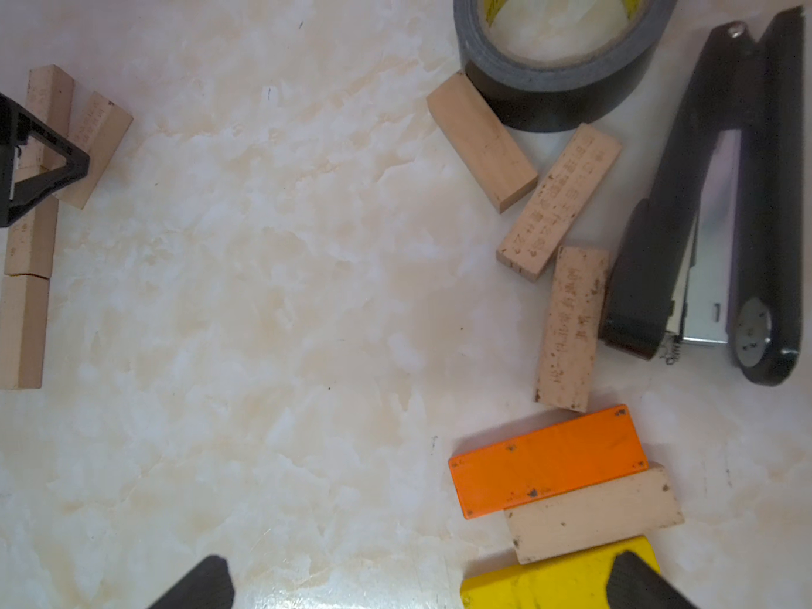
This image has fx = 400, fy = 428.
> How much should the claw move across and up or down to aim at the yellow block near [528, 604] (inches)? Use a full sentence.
The planar move that aligns the end effector with the yellow block near [528, 604] is 2.1 inches to the right and 3.7 inches down.
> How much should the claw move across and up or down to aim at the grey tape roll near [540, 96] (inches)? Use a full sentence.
The planar move that aligns the end effector with the grey tape roll is 2.4 inches to the right and 4.2 inches up.
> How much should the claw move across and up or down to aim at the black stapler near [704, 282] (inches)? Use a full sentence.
The planar move that aligns the end effector with the black stapler near [704, 282] is 5.0 inches to the right and 1.4 inches up.
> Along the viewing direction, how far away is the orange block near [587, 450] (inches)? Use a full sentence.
The orange block near [587, 450] lies at roughly 7.4 inches from the camera.
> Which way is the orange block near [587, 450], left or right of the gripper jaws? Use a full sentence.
To reach the orange block near [587, 450], the hand has to go right.
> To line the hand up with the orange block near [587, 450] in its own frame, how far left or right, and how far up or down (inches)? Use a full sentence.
The in-plane displacement from the gripper axis to the orange block near [587, 450] amounts to 3.2 inches to the right and 1.4 inches down.
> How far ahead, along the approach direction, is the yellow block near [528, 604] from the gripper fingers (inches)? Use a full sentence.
The along-axis distance from the fingertips to the yellow block near [528, 604] works out to 2.1 inches.
